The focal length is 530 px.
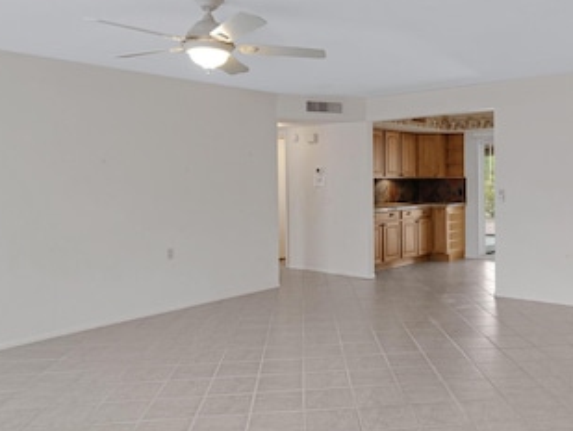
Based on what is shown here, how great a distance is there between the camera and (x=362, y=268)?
7264 millimetres

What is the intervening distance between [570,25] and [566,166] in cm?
213

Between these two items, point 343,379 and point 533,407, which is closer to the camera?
point 533,407

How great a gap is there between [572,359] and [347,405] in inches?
71.5

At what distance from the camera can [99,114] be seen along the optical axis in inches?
205

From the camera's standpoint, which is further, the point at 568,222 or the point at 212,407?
the point at 568,222

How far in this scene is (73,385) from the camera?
3846mm

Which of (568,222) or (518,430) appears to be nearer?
(518,430)

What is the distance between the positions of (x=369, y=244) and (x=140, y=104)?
3.43 meters

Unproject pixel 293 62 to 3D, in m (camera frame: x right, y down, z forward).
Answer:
(0.09, -1.37, 4.71)

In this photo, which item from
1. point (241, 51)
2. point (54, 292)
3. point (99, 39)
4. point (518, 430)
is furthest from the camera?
point (54, 292)

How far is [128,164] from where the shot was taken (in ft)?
17.8

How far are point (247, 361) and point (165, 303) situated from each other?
1.87m

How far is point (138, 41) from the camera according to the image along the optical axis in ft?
14.0

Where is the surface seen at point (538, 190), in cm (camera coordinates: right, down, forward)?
(273, -27, 542)

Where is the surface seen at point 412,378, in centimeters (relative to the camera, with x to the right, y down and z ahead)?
(88, 110, 360)

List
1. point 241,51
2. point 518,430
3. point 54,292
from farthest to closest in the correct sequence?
1. point 54,292
2. point 241,51
3. point 518,430

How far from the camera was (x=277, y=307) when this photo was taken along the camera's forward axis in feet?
18.9

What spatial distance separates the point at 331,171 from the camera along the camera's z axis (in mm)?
7482

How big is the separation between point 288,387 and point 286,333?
1241 millimetres

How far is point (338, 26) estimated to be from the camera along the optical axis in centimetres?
362

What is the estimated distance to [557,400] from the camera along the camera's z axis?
309 cm

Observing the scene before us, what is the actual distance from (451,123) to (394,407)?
597 centimetres
